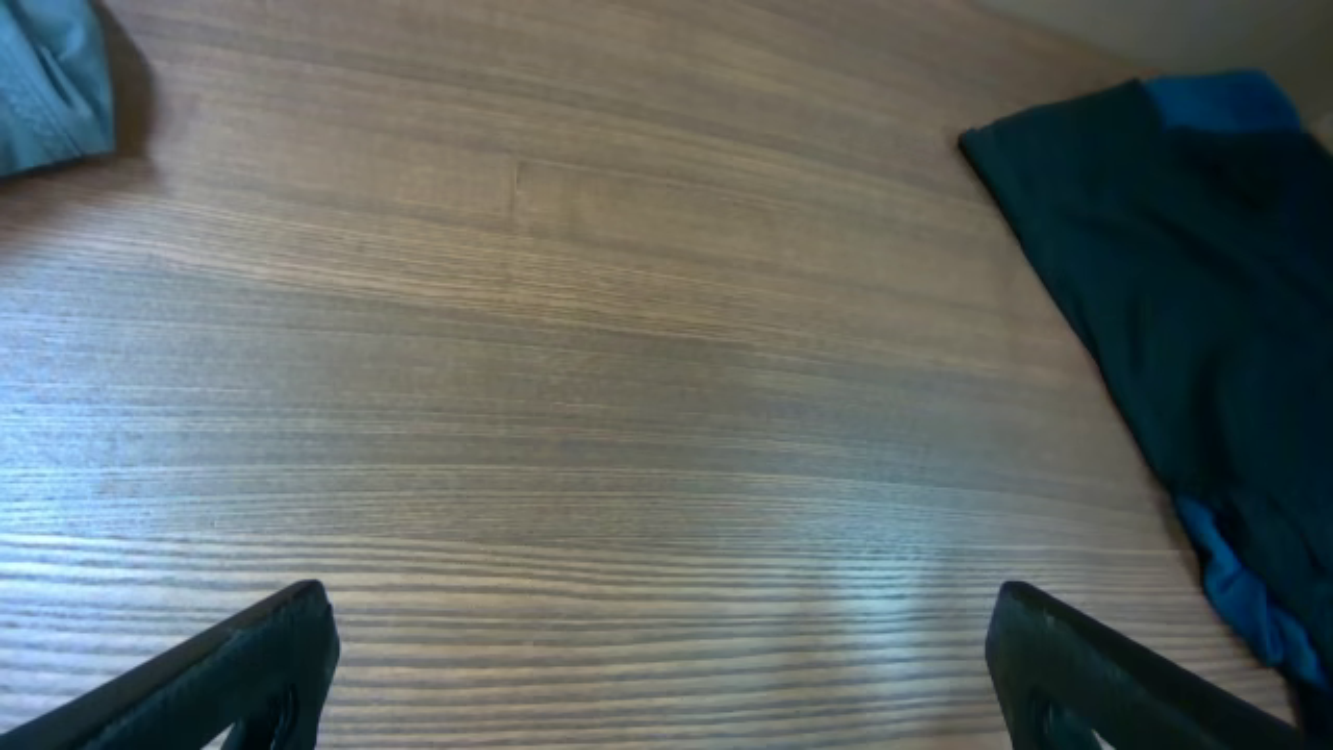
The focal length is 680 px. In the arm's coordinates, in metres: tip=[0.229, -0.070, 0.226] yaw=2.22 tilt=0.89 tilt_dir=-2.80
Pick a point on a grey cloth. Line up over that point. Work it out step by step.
Grey cloth: at (57, 123)
Going straight down, the gripper lands at: (479, 631)
Gap right in the picture ≈ -0.199 m
Gap up in the picture ≈ 0.195 m
Picture right, in the arm's axes = (cos(yaw), sin(yaw)) = (cos(2.22), sin(2.22)) = (-0.605, 0.797)
Picture up, in the arm's axes = (-sin(yaw), cos(yaw)) = (-0.797, -0.605)
Move = gap right * picture right + gap up * picture up = -0.199 * (-0.605, 0.797) + 0.195 * (-0.797, -0.605) = (-0.035, -0.277) m
Goal = tip + move = (0.229, -0.070) + (-0.035, -0.277) = (0.194, -0.347) m
Distance to move = sqrt((-0.035)^2 + (-0.277)^2) = 0.279 m
Already lined up (within 0.02 m)? 0.279 >= 0.02, so no
